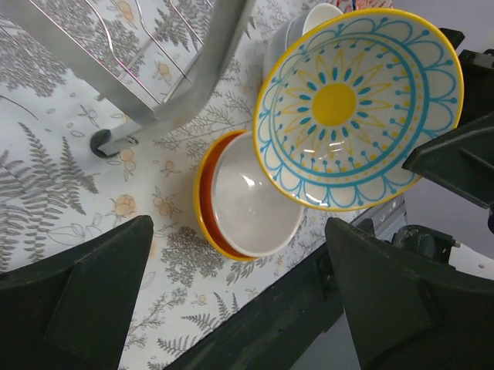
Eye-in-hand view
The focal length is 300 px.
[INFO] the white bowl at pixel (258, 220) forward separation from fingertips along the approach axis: 9.8 cm
